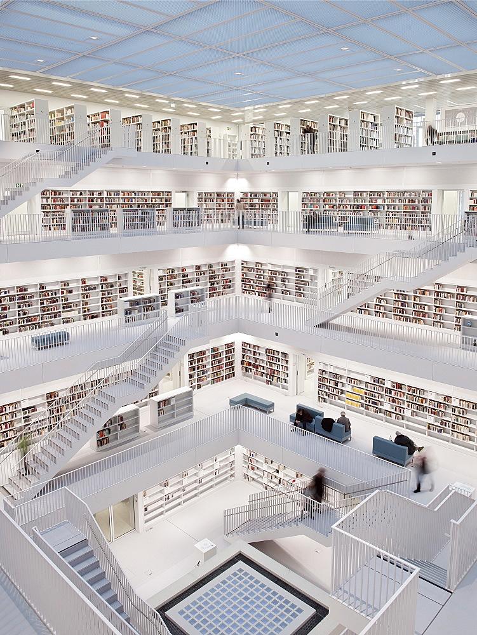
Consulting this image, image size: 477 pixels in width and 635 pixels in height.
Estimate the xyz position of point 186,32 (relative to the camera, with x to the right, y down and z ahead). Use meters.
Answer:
(-1.08, -5.89, 10.78)

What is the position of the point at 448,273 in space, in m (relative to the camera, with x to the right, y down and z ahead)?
(5.43, -1.14, 13.47)

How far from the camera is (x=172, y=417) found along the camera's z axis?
48.9ft

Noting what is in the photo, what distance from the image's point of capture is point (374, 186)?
16.2 metres

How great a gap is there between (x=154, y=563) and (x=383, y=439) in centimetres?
611

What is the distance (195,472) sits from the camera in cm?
1441

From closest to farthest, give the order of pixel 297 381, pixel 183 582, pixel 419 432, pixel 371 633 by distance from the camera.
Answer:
pixel 371 633
pixel 183 582
pixel 419 432
pixel 297 381

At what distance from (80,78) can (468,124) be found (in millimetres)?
10782

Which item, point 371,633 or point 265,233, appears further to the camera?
point 265,233

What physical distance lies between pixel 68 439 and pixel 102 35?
867 centimetres

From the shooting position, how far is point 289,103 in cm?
1792

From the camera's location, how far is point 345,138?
17.9 meters

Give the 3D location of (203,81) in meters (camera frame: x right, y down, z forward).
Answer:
(-0.99, -6.68, 14.77)

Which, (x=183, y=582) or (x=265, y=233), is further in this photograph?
(x=265, y=233)

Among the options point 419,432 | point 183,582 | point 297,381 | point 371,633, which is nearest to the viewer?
point 371,633

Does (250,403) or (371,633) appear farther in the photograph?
(250,403)

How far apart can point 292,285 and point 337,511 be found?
9.04m

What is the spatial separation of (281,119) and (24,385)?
1525cm

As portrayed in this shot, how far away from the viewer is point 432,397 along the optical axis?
1412 centimetres

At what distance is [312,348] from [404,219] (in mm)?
4729

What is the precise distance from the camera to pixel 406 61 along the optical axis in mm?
12695

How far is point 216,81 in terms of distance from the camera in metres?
14.8

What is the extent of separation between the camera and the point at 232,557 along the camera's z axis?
1195cm
